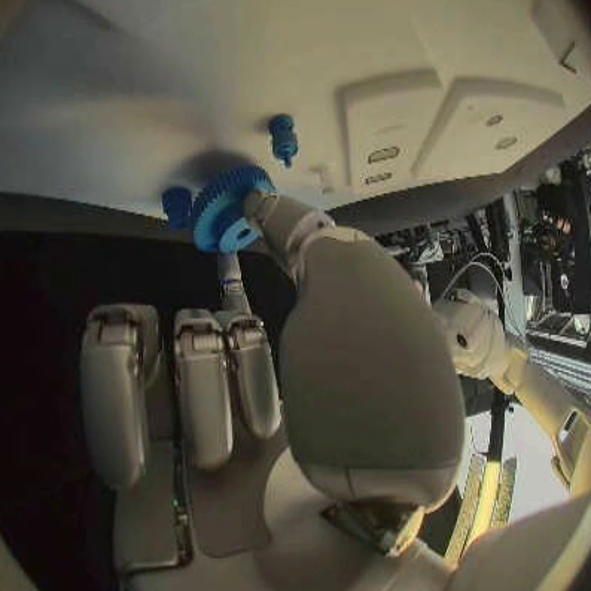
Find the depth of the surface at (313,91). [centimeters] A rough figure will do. That's 7 cm.
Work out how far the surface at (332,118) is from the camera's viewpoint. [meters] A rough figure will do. 0.09 m or so.
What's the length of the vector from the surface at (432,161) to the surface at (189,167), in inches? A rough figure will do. I get 8 in.
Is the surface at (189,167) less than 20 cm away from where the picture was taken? yes
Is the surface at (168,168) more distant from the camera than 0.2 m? no
